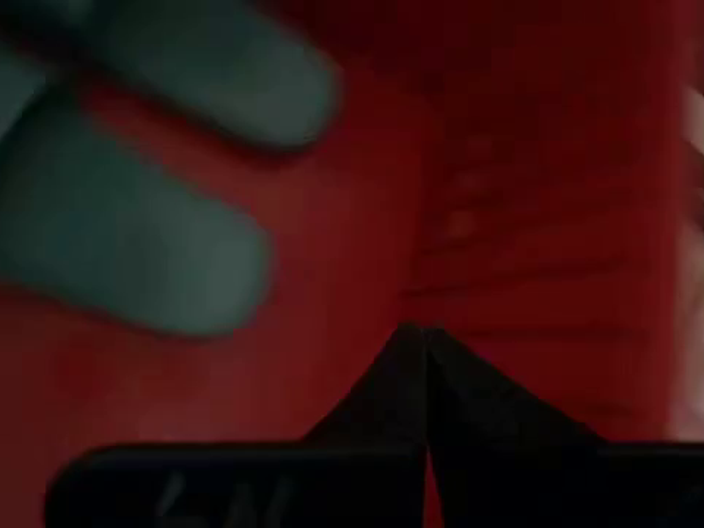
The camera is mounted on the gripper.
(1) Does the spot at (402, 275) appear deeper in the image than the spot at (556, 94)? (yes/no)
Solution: yes
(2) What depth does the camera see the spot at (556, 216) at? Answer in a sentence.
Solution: From where the picture was taken, the spot at (556, 216) is about 230mm away.
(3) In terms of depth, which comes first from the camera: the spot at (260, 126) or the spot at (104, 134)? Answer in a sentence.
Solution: In the comparison between the spot at (260, 126) and the spot at (104, 134), the closer to the camera is the spot at (104, 134).
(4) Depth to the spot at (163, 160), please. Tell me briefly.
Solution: Measured from the camera, the spot at (163, 160) is 292mm away.
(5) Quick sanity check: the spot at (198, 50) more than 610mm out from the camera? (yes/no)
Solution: no
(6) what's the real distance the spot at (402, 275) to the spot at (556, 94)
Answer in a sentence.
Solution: Measured in 3D, the distance from the spot at (402, 275) to the spot at (556, 94) is 154mm.
